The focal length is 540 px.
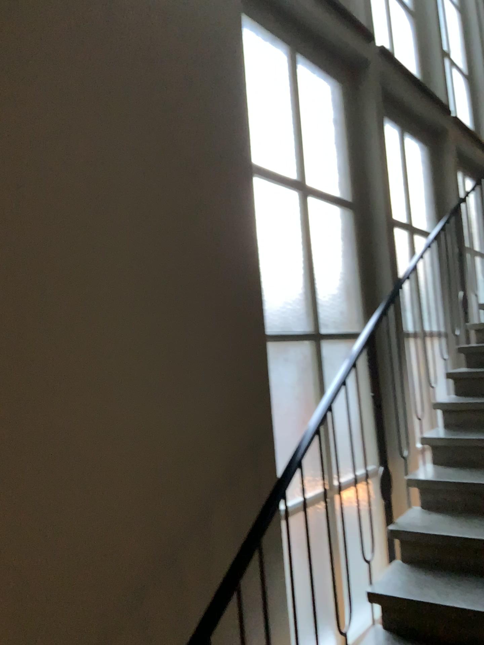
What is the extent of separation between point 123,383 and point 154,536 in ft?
1.64

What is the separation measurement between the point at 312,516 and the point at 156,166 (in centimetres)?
183

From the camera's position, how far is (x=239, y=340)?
86.5 inches

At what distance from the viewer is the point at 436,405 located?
3.33 meters

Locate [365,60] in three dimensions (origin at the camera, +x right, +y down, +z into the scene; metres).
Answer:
(0.87, -1.78, 3.78)

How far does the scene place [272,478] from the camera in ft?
7.36

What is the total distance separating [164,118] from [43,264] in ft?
2.57

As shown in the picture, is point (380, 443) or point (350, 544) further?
point (380, 443)

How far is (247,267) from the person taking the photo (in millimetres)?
2283

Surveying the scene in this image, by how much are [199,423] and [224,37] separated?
5.38 feet

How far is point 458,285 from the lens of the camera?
13.5 feet

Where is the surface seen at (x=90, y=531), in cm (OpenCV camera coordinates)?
(-43, 62, 155)

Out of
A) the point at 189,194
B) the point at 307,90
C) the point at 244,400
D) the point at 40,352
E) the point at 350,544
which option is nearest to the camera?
the point at 40,352

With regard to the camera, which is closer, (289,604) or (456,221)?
(289,604)

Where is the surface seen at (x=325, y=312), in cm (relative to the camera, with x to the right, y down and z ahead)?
(53, -2, 338)

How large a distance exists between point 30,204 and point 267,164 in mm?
1803

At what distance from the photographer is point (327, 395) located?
2.24 metres

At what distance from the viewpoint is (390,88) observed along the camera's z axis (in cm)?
419

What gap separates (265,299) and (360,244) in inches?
47.3

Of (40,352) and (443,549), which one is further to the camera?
(443,549)

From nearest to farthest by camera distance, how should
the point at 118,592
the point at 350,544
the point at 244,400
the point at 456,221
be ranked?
the point at 118,592 → the point at 244,400 → the point at 350,544 → the point at 456,221

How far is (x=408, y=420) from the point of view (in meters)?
3.44

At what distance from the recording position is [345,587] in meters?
3.08
